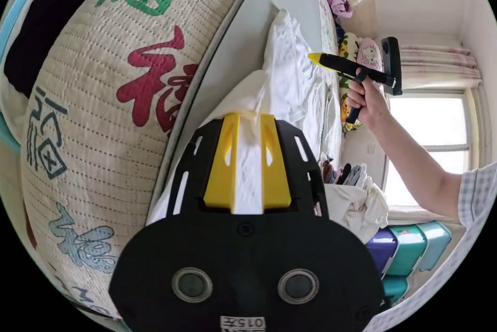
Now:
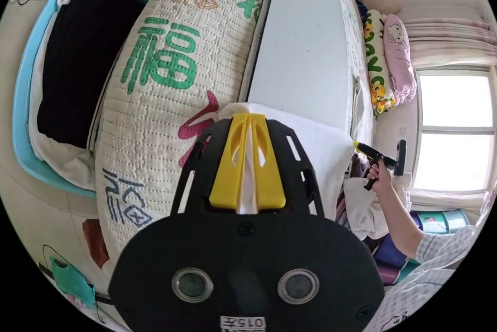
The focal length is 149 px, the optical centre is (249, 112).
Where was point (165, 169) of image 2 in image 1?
[98, 97]
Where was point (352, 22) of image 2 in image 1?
[328, 38]
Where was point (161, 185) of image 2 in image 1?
[87, 118]
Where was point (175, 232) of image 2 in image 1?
on the gripper
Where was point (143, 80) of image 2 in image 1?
out of view
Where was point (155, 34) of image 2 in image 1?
out of view
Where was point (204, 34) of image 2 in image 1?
out of view
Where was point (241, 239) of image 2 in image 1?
on the gripper
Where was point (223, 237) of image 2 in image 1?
on the gripper
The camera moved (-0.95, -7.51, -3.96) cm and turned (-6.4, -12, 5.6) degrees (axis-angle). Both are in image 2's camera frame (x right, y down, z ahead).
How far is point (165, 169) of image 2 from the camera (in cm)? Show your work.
In image 1: (98, 97)
Lens distortion: too large to triangulate
Depth by eye ≈ 14.2 cm
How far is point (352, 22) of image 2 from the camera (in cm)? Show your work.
In image 1: (328, 38)
Lens distortion: too large to triangulate
Depth by eye ≈ 73.0 cm
